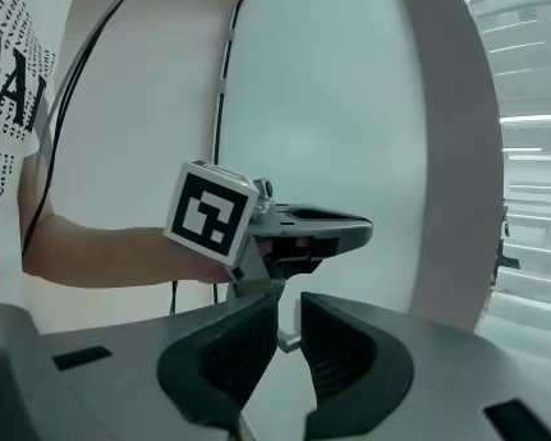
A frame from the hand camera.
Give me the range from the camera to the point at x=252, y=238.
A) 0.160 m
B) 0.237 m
A) 0.160 m
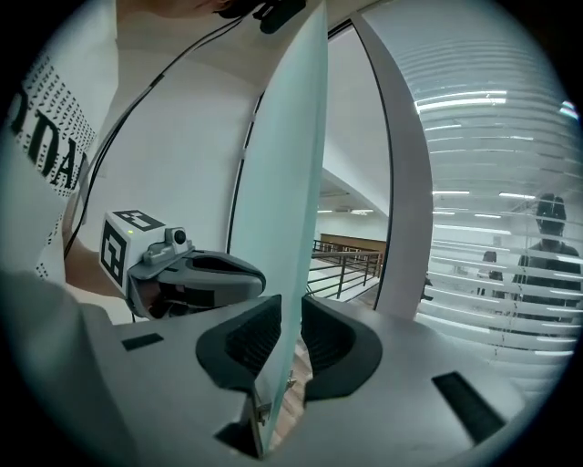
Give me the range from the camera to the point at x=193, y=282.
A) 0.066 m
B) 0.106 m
B) 0.106 m
